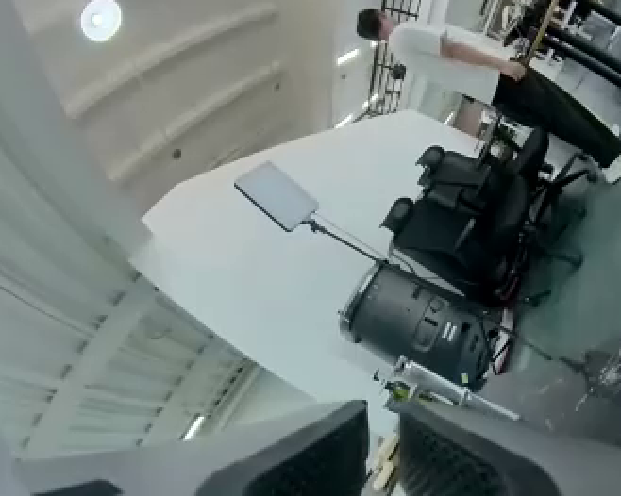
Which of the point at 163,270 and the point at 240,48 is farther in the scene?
the point at 240,48

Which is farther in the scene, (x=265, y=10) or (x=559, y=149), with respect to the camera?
(x=265, y=10)

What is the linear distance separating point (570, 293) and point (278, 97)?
26.246 feet

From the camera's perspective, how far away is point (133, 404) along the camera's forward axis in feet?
9.691

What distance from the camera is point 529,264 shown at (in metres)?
1.683

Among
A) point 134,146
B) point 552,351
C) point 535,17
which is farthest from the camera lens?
point 134,146

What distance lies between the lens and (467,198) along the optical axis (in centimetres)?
210.3

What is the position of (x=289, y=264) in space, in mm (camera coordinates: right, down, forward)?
(-181, 145, 2487)

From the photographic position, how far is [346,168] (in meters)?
3.325

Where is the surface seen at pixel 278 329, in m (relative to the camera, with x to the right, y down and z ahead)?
(-0.191, 0.458, 1.609)

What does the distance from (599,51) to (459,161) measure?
1.257 meters

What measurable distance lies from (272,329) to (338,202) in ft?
5.599

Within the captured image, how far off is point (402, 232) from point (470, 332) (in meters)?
0.838

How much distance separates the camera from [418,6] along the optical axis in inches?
173.88

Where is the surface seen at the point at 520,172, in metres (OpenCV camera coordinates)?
(1.402, -0.546, 1.577)

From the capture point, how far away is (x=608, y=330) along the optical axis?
0.701 metres

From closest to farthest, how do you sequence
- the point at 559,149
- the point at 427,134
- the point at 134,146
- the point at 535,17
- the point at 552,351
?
the point at 552,351, the point at 535,17, the point at 559,149, the point at 427,134, the point at 134,146

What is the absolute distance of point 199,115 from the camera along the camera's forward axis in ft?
19.703

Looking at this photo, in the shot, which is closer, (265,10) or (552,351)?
(552,351)

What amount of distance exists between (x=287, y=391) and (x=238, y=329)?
12.082 ft

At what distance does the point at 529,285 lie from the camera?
155.9 cm

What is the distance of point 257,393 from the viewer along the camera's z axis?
4795 mm

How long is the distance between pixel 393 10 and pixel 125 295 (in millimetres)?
6664
